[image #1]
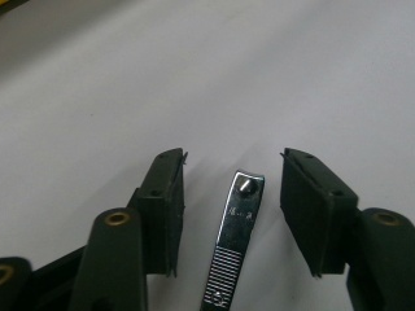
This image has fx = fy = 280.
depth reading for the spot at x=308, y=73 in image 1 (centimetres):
14.8
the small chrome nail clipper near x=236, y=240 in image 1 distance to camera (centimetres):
10.4
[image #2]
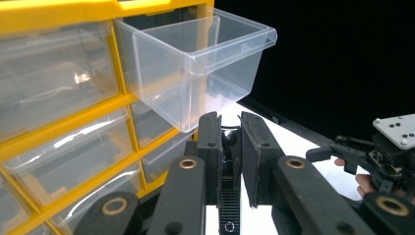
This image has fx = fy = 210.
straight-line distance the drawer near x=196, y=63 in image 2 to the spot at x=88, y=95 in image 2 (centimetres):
12.6
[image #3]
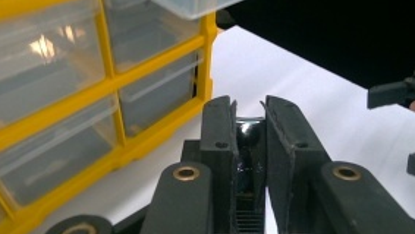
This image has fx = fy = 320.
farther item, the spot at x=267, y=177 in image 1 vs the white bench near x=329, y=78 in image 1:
white bench near x=329, y=78 in image 1
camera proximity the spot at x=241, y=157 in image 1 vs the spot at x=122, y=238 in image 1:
spot at x=122, y=238 in image 1
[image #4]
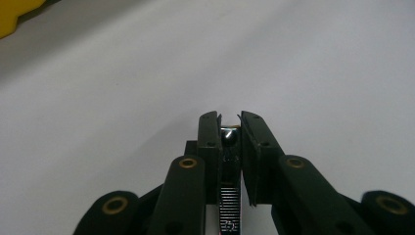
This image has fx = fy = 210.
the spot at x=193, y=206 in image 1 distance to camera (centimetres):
11.4
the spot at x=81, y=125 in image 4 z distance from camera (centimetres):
12.2
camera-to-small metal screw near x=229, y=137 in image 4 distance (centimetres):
9.1
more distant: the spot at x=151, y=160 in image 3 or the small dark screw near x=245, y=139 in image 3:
spot at x=151, y=160 in image 3
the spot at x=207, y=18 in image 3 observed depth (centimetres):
34.8
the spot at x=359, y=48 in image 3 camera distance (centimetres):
114.9
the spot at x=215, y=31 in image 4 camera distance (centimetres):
15.9
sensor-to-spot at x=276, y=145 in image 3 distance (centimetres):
8.5
